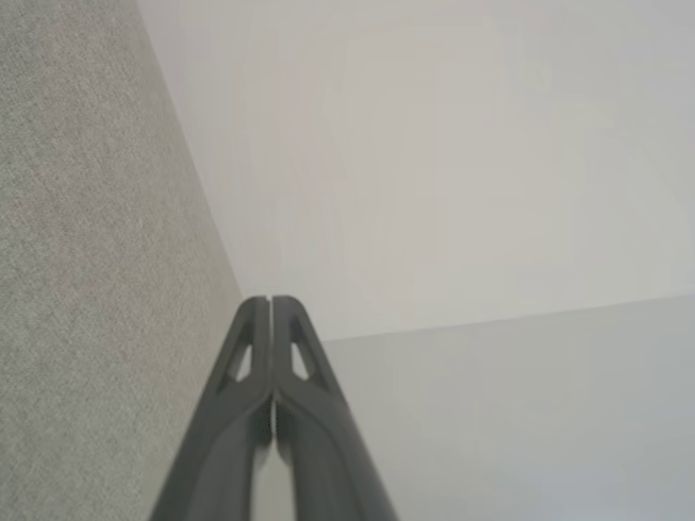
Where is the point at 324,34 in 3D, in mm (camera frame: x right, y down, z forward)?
(-25, -247, 550)

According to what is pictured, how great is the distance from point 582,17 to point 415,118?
19.0cm

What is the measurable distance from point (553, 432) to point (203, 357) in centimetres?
70.8

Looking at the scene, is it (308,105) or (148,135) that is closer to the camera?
(148,135)

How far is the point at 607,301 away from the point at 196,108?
0.59m

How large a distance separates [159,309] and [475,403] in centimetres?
67.4

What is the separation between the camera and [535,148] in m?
0.62

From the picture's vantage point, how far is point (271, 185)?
0.67m

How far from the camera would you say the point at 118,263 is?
25.0 centimetres

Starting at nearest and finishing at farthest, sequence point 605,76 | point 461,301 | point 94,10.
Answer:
1. point 94,10
2. point 605,76
3. point 461,301

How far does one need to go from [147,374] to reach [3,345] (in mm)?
103

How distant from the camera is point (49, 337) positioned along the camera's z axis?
194mm

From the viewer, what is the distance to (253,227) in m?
0.71

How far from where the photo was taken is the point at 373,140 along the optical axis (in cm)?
62.5

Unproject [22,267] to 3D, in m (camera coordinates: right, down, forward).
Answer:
(-0.122, 0.003, 0.183)

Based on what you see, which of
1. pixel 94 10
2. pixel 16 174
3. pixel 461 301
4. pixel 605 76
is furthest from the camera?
pixel 461 301

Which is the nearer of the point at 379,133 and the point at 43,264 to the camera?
the point at 43,264

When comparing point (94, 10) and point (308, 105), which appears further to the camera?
point (308, 105)

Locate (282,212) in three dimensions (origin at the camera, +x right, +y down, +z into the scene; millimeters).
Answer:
(-88, -67, 693)

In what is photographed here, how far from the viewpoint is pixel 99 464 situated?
8.67 inches

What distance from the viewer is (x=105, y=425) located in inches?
8.91

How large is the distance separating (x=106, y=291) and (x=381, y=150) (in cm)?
44.9

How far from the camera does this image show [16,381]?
17.5cm
